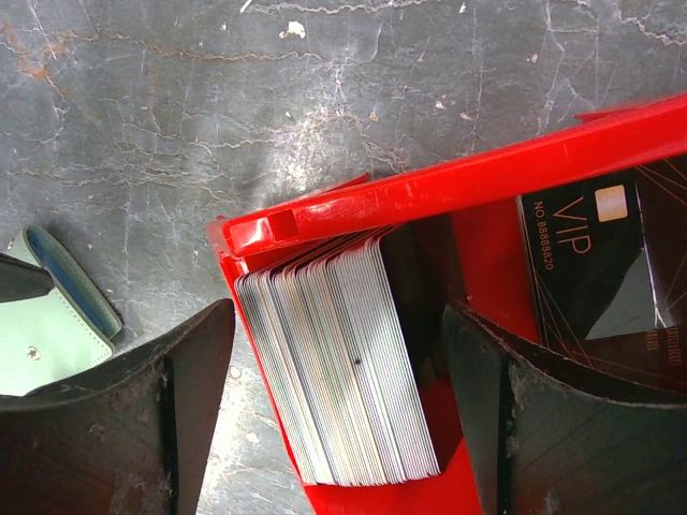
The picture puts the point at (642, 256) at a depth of 14cm.
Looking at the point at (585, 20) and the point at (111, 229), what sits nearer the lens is the point at (585, 20).
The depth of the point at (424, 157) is 17cm.
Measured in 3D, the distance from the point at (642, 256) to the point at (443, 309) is 7cm.
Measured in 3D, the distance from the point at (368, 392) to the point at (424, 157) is 9cm.
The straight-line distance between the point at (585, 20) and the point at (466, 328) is 11cm.
